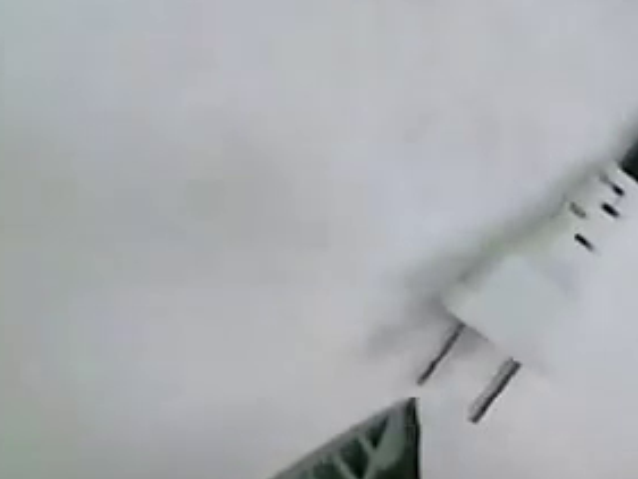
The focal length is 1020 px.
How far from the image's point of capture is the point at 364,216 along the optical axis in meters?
0.189

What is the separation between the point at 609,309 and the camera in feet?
0.641

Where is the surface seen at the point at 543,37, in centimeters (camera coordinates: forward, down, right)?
(17.3, -3.5, 3.8)

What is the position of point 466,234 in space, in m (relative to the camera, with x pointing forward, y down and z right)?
(0.190, -0.001, 0.027)

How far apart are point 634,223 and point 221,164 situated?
3.02 inches

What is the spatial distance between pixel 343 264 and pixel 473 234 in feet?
0.082

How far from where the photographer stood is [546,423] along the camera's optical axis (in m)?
0.207

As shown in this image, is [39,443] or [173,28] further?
[39,443]

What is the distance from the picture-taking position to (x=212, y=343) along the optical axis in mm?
202

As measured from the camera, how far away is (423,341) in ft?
0.657

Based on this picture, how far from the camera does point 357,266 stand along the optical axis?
193 millimetres

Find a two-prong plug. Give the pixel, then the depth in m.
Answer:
(527, 303), 0.194 m

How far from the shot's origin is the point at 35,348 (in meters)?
0.203

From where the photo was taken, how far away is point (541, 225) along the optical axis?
0.188 meters

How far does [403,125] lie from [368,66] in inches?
0.48

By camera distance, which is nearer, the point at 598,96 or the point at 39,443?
the point at 598,96
